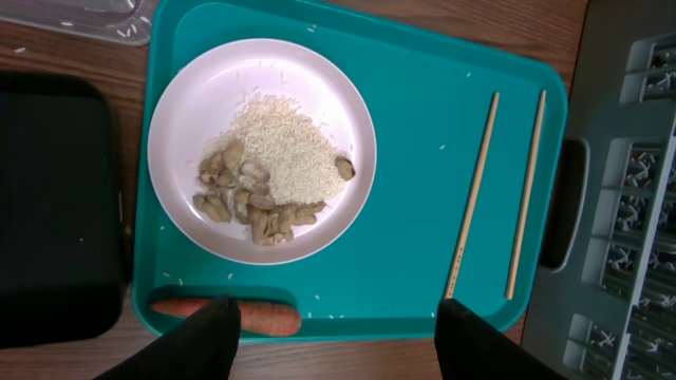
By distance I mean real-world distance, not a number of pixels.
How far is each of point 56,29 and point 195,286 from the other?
22.4cm

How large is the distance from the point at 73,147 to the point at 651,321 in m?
0.519

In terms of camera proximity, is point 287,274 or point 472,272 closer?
point 287,274

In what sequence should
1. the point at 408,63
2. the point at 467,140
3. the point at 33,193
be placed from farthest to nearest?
the point at 467,140 → the point at 408,63 → the point at 33,193

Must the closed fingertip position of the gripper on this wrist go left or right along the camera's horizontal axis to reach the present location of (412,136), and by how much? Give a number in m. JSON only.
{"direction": "right", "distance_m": 0.074}

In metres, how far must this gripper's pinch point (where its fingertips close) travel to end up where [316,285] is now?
0.245

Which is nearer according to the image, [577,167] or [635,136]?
[635,136]

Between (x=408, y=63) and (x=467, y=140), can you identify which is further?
(x=467, y=140)

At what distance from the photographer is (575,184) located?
382mm

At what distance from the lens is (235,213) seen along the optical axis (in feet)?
0.949

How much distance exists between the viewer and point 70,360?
28.2 cm

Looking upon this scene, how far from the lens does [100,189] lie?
0.268 meters

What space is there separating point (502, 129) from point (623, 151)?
0.380 ft

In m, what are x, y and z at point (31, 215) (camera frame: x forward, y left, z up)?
(0.258, 0.234, -0.019)

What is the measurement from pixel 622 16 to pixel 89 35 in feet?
1.611

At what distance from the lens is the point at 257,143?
0.284 m

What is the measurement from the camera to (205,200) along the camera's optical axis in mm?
283

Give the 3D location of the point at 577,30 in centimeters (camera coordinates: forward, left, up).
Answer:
(38.1, -26.8, 18.1)

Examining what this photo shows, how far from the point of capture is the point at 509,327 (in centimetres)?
41.6

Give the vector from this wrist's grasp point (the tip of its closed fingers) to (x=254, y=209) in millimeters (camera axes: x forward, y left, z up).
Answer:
(191, 70, 18)

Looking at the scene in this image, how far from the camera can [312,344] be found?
13.53 inches

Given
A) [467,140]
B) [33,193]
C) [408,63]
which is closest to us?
[33,193]

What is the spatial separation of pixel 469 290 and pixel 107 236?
14.21 inches

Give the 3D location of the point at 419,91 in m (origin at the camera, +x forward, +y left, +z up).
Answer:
(0.334, -0.079, 0.097)

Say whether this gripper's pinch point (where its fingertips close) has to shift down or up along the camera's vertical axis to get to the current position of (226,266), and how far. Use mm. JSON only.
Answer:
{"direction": "down", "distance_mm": 34}

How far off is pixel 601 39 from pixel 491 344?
1.438 feet

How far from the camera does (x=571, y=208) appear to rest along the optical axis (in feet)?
1.255
